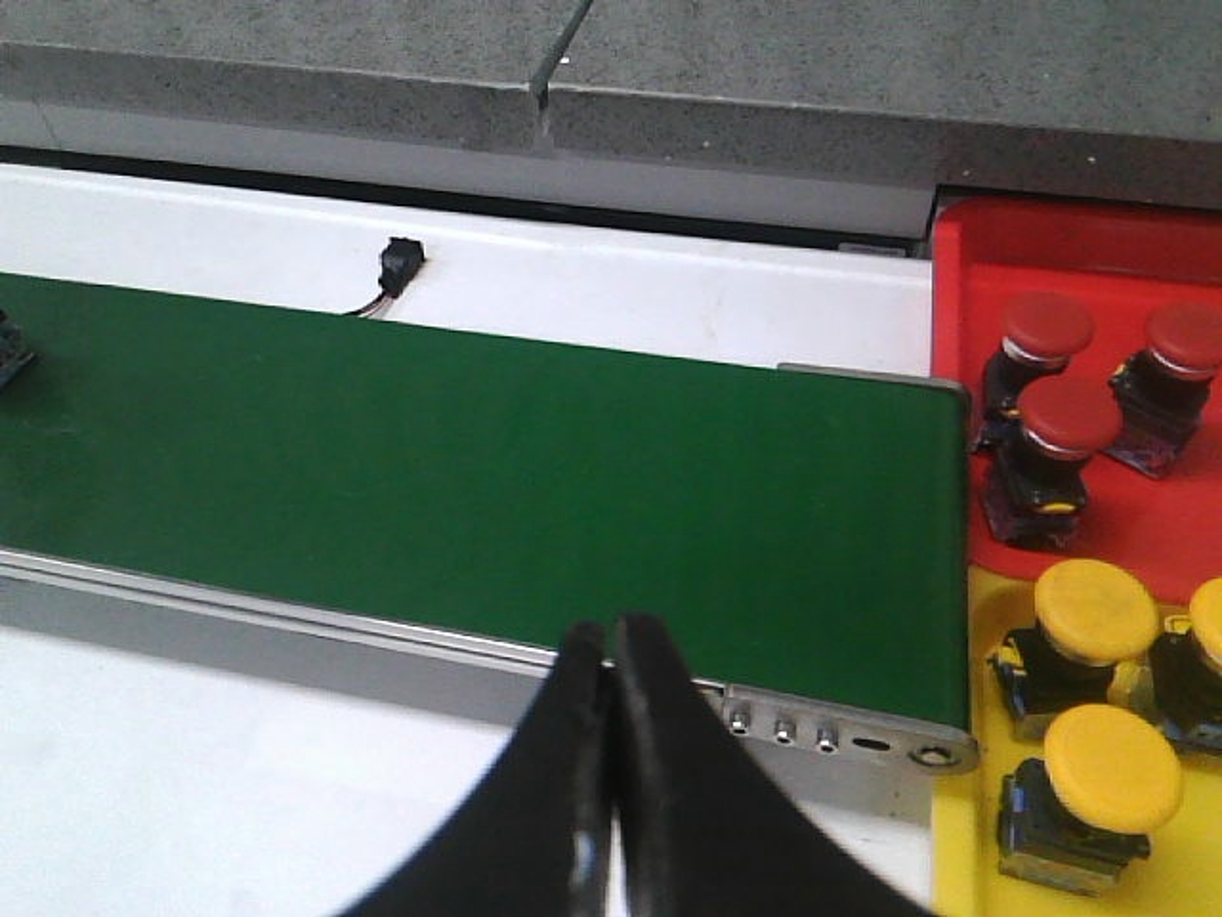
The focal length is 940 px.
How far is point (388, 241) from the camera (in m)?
0.592
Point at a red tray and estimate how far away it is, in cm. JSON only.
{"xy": [1127, 258], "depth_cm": 51.7}
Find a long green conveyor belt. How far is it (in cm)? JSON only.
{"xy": [510, 488], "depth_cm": 37.0}
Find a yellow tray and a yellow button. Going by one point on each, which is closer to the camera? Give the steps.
Yellow tray: at (1177, 883), depth ~ 32.4 cm
Yellow button: at (1114, 772), depth ~ 27.6 cm
Comparison: 27.6 < 32.4
Closer: yellow button
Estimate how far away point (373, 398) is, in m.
0.406
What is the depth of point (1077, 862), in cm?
30.4
